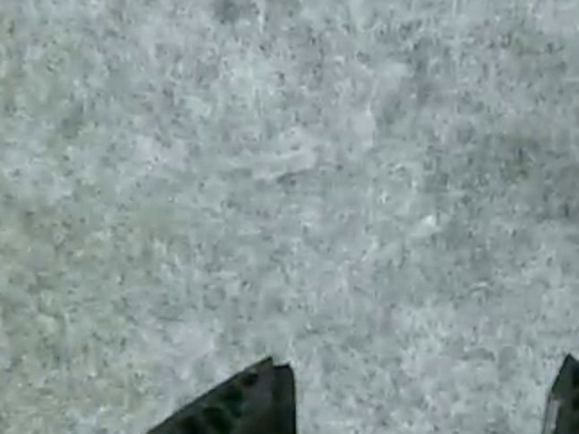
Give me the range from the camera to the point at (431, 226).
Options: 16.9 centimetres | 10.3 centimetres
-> 16.9 centimetres
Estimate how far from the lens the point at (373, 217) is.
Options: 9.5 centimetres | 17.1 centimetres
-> 17.1 centimetres
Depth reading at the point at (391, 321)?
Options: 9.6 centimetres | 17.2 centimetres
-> 17.2 centimetres
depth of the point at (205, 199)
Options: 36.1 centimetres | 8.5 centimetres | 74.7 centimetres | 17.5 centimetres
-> 17.5 centimetres
